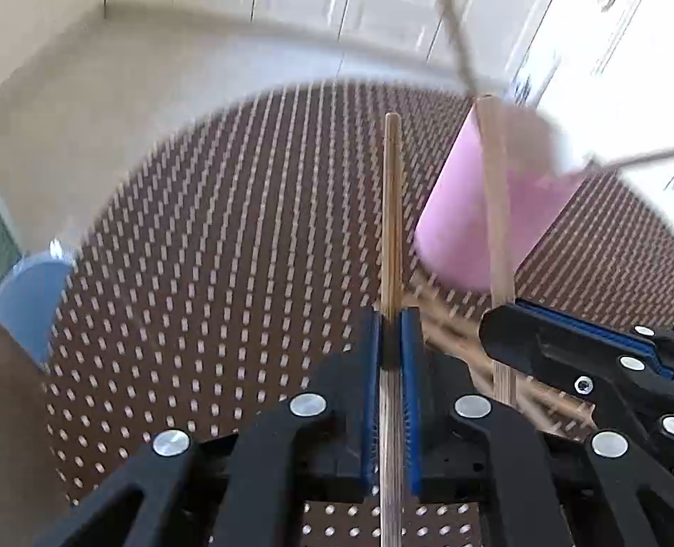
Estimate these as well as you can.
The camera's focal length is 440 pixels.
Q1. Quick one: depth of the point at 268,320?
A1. ~27 cm

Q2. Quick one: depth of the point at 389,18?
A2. ~158 cm

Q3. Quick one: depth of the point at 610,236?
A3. ~38 cm

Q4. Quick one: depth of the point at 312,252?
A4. ~31 cm

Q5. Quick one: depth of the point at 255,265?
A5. ~29 cm

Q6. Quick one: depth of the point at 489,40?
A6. ~157 cm

